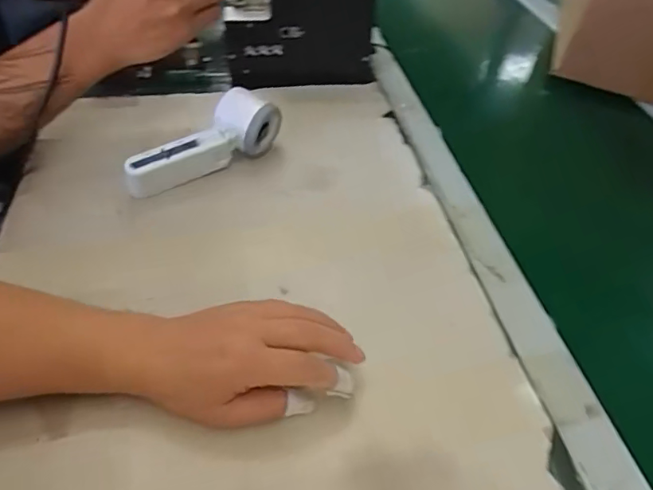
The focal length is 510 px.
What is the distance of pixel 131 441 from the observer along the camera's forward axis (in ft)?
1.082

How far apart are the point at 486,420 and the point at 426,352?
0.063 metres

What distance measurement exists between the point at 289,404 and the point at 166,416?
81 mm

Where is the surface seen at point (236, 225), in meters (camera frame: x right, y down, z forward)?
(-0.085, -0.019, 0.486)

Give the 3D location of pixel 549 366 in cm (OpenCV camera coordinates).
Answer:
(16.8, 9.1, 38.3)

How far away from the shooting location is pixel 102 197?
1.603 ft

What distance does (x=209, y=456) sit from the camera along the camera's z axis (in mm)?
325

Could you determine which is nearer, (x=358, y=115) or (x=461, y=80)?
(x=358, y=115)

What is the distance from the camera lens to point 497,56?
5.245 feet

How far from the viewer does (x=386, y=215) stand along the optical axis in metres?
0.493

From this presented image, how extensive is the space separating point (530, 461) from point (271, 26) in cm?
52.9

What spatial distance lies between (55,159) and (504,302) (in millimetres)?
460

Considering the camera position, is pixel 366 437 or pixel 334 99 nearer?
pixel 366 437

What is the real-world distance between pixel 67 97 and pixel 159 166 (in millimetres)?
112

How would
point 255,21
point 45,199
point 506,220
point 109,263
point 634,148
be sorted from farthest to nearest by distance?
1. point 506,220
2. point 634,148
3. point 255,21
4. point 45,199
5. point 109,263

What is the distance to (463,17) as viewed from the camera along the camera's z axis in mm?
1560

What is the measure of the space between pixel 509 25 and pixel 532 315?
1.347 meters

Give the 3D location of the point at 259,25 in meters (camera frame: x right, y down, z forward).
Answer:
(-0.081, -0.266, 0.608)

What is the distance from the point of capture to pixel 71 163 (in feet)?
1.717

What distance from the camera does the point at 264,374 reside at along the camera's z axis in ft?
1.046

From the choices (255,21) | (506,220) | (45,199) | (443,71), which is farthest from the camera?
(443,71)

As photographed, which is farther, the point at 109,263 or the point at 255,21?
the point at 255,21

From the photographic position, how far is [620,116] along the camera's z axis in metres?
0.712
